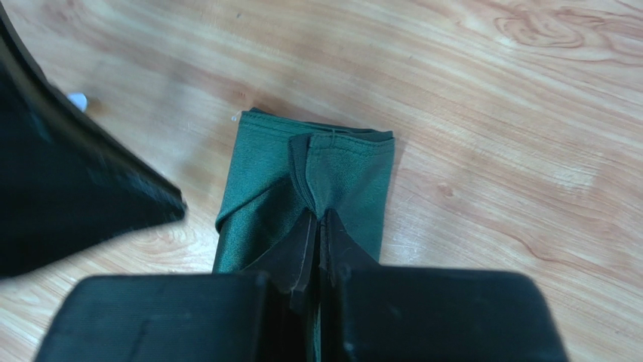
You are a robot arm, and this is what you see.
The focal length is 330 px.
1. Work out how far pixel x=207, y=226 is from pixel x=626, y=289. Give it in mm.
235 millimetres
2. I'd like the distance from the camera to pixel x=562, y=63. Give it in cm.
17.4 centimetres
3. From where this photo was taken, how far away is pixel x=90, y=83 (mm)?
219 millimetres
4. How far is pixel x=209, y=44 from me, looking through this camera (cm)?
20.6 centimetres
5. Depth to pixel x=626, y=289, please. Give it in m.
0.169 metres
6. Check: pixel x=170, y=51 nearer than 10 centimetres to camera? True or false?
false
